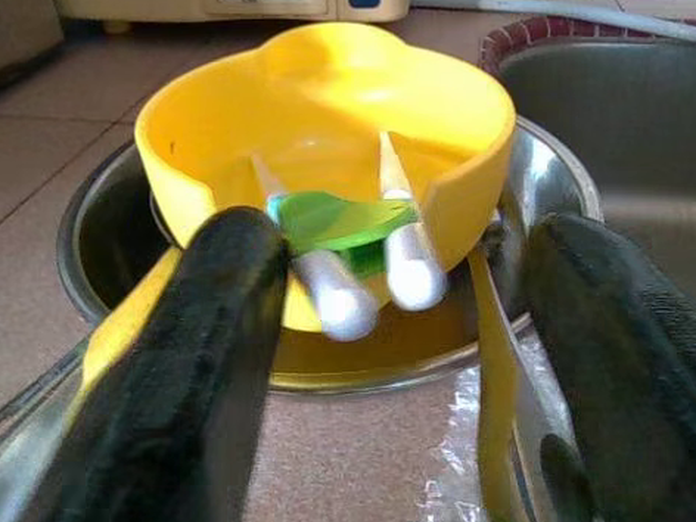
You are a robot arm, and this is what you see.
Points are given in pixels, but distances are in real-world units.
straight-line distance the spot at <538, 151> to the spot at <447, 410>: 10.7 cm
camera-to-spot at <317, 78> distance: 22.7 cm
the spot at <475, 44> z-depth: 37.1 cm
